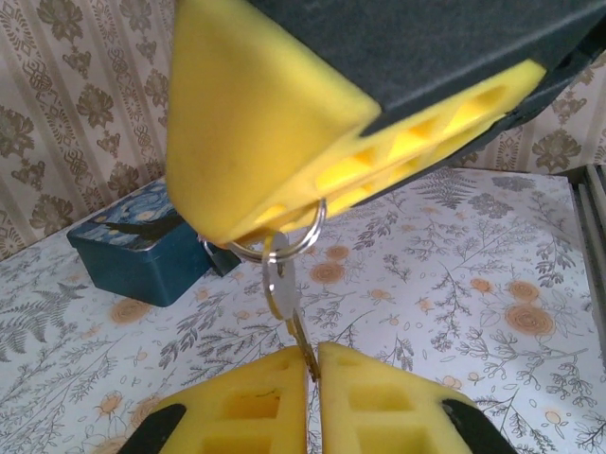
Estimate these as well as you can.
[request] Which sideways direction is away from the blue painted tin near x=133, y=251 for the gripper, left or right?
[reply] right
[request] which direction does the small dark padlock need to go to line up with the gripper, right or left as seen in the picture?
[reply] right
